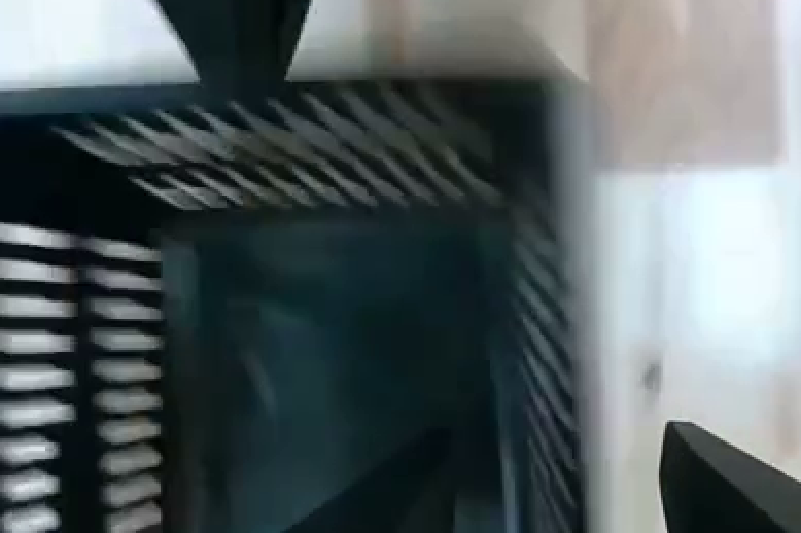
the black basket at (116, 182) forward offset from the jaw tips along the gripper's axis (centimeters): 6
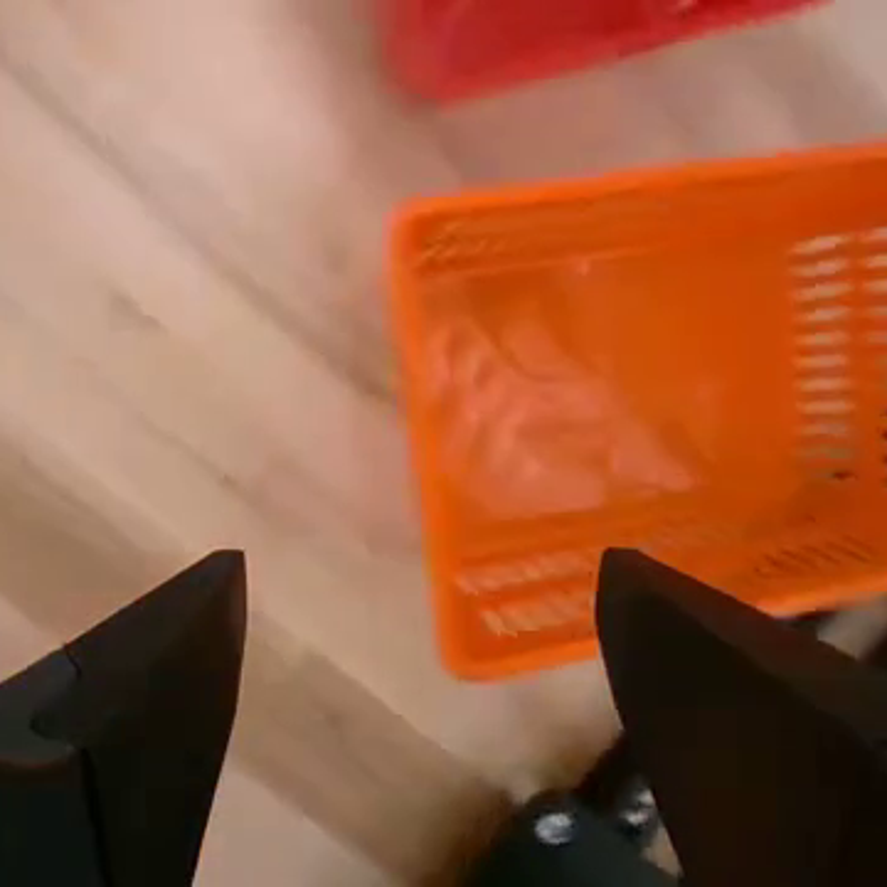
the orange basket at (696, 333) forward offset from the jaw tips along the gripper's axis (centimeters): 16
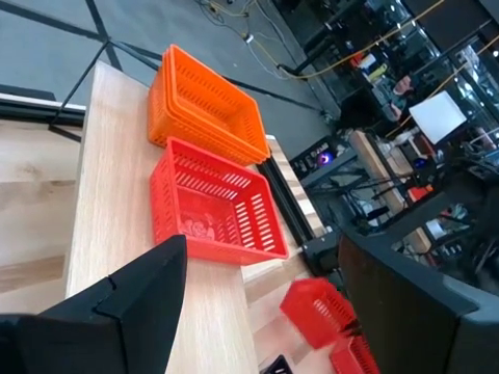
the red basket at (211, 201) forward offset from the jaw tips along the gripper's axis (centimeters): 29
